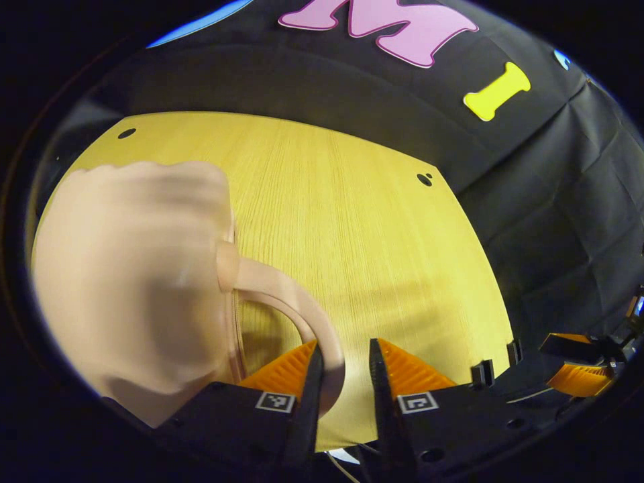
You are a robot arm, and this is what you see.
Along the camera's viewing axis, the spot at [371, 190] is 46.4 centimetres out.
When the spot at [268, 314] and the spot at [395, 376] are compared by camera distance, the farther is the spot at [268, 314].
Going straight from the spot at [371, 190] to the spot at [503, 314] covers 49.2 centimetres.
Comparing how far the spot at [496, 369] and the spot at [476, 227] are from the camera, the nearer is the spot at [496, 369].
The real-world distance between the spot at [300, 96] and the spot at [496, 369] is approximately 86.6 centimetres.
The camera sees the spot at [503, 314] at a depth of 37.4 centimetres.
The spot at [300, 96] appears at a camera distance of 42.0 centimetres.
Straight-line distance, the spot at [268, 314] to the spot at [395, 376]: 19.1 centimetres.
